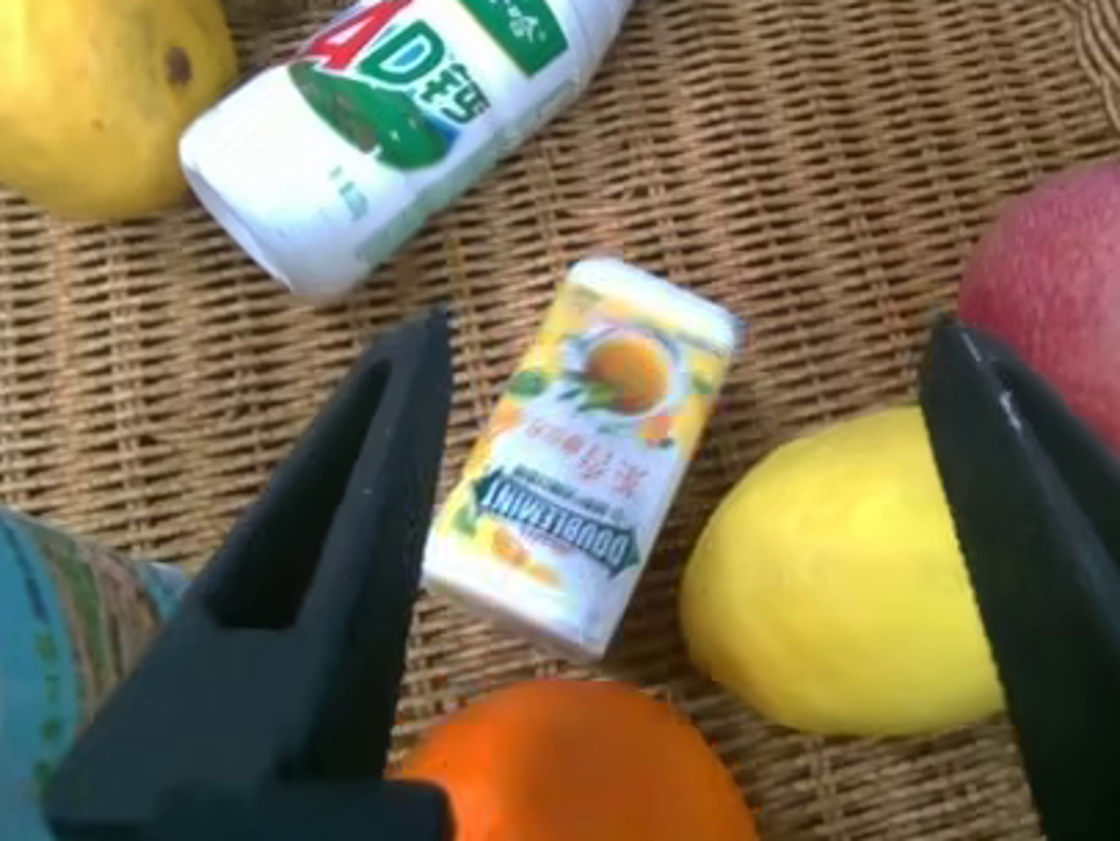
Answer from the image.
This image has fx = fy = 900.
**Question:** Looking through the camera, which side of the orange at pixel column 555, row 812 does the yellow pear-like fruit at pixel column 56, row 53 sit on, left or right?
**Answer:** left

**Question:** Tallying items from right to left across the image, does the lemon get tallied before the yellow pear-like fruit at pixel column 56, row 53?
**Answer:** yes

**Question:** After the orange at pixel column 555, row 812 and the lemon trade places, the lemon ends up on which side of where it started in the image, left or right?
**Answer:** left

